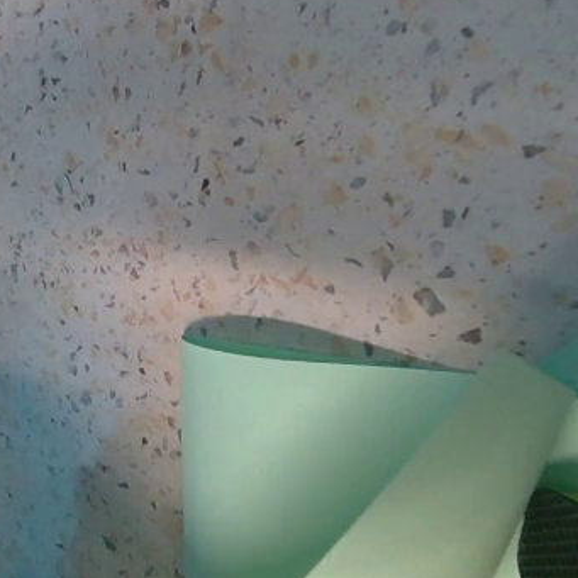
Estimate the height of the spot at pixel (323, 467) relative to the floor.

0 millimetres

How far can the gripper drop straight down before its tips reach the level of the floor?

29 millimetres

